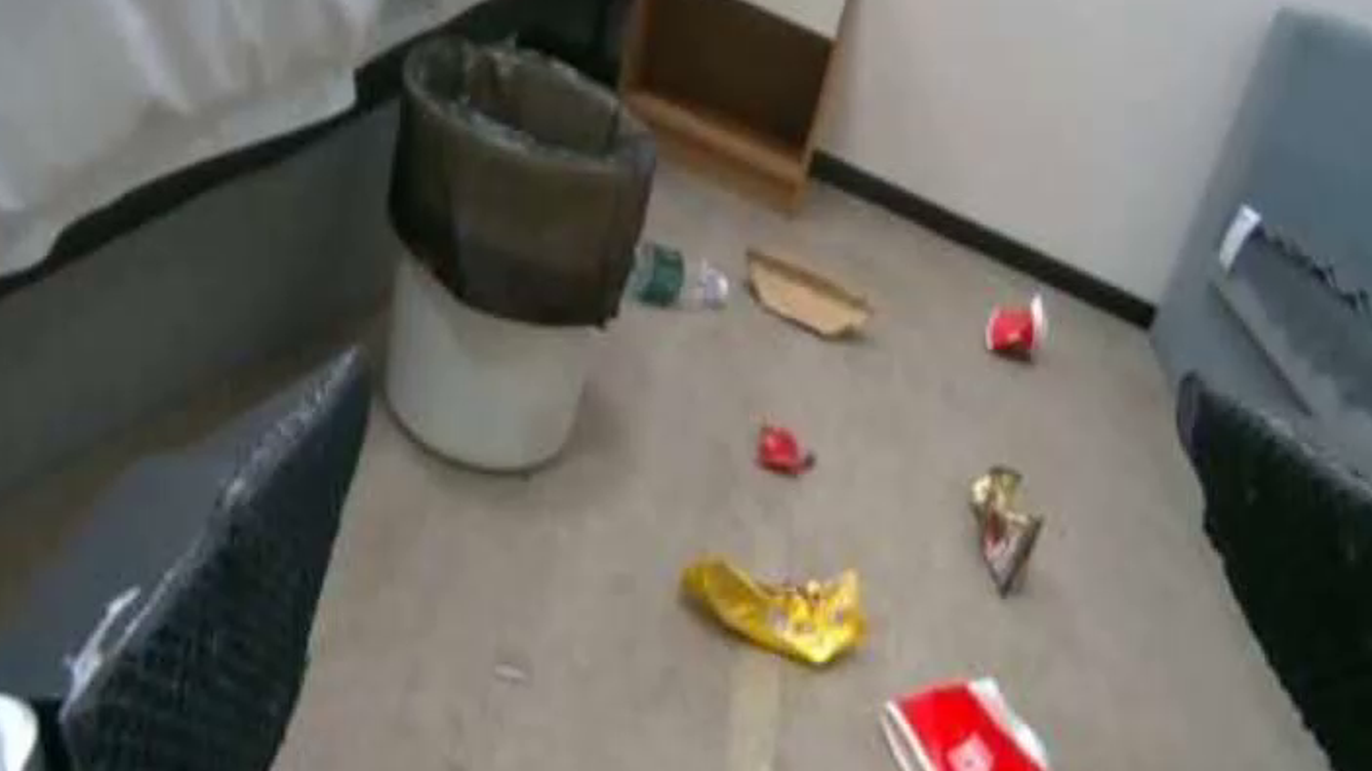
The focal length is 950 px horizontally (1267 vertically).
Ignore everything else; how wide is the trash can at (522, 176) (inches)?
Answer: 8.1 inches
